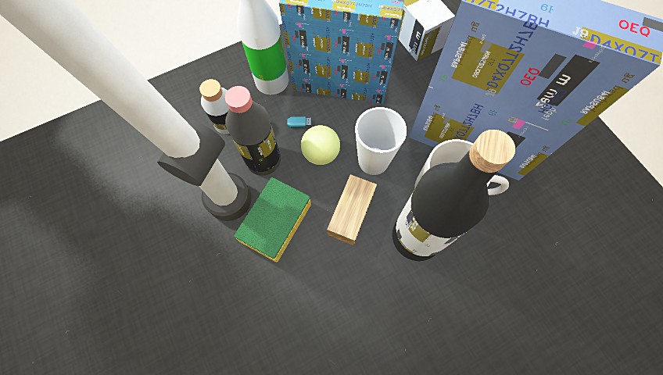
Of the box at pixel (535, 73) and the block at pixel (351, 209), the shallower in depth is the box.
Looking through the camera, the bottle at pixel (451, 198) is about 37 centimeters away.
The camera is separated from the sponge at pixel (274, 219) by 55 centimeters.
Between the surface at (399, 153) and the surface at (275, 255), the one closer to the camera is the surface at (275, 255).
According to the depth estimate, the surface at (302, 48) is 57 centimeters from the camera.
